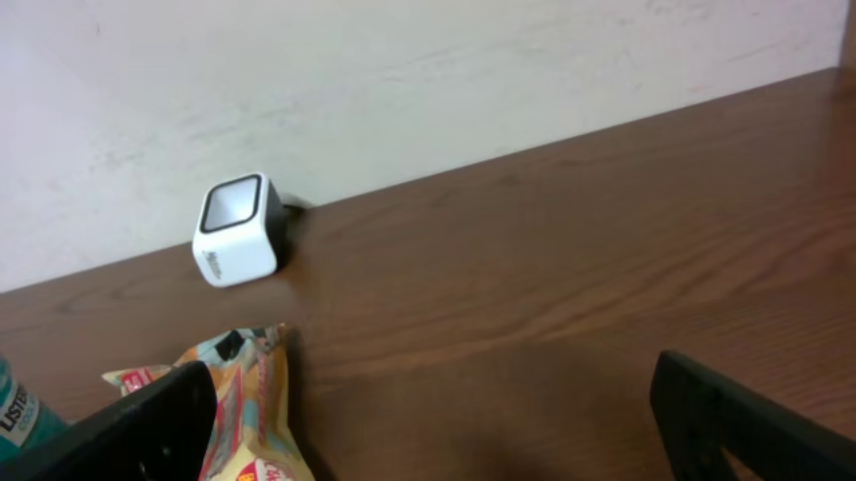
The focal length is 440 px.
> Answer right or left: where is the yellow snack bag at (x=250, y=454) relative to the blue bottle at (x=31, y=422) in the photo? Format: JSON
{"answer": "right"}
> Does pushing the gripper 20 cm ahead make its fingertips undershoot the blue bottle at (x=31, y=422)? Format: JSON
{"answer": false}
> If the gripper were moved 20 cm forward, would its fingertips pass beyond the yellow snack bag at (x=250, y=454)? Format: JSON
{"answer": true}
